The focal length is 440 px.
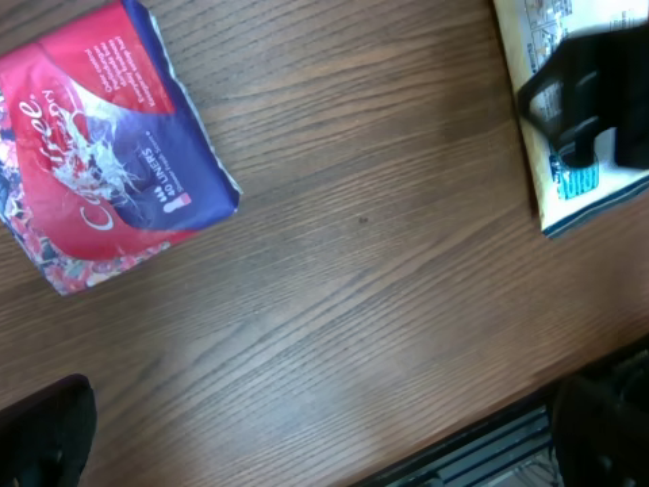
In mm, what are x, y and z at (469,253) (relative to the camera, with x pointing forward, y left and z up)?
(388, -128, -9)

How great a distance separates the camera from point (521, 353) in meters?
0.43

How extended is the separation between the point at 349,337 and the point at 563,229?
21.7cm

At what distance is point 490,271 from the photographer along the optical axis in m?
0.40

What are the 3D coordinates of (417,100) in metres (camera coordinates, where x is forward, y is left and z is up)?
(0.340, -0.071, 0.110)

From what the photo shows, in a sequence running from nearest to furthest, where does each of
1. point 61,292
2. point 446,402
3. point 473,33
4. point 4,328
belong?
point 61,292 < point 4,328 < point 473,33 < point 446,402

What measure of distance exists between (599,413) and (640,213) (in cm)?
44.0

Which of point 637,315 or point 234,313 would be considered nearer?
point 234,313

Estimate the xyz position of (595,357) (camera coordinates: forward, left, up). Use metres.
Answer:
(0.465, -0.287, -0.121)

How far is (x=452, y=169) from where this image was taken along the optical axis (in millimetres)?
363

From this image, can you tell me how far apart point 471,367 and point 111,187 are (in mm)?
350

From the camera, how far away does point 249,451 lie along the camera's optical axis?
37.9 centimetres

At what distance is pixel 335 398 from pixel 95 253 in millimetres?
239

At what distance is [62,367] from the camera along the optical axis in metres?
0.32

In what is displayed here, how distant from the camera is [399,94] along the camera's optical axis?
0.33 m

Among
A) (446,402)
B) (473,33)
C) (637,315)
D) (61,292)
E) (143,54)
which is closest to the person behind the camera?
(143,54)

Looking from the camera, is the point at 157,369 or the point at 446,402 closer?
the point at 157,369

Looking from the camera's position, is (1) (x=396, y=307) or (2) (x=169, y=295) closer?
(2) (x=169, y=295)

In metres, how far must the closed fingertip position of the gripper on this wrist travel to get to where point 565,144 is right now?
0.20

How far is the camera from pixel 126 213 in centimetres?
24.7

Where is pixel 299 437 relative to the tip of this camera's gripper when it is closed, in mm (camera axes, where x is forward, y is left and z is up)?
(295, 20, -139)

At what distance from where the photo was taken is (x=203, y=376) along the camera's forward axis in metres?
0.35

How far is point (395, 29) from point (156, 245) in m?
0.23

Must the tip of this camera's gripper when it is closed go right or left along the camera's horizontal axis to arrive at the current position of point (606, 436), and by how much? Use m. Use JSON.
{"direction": "right", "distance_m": 0.049}

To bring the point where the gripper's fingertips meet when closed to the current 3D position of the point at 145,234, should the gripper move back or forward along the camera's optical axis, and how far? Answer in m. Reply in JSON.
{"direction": "forward", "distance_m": 0.159}

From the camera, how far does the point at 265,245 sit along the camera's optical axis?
335 mm

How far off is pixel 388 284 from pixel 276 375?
121 mm
